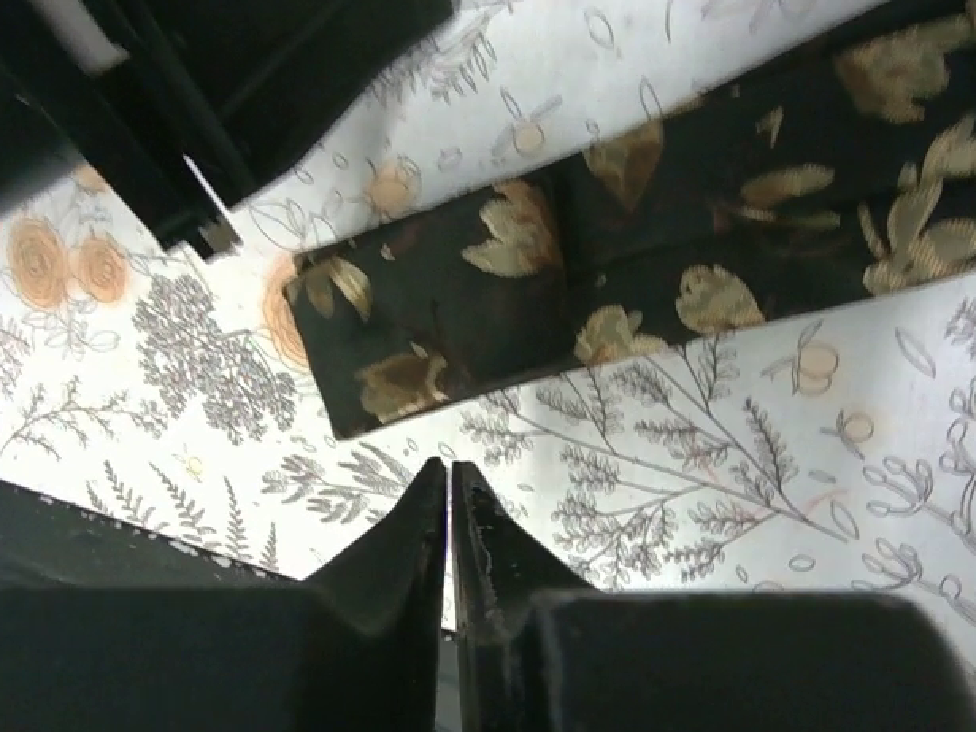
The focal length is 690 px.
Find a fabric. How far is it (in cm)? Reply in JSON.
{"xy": [899, 159], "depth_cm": 14.8}
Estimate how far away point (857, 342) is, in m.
0.173
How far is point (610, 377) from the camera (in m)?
0.202
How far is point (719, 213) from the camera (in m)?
0.168
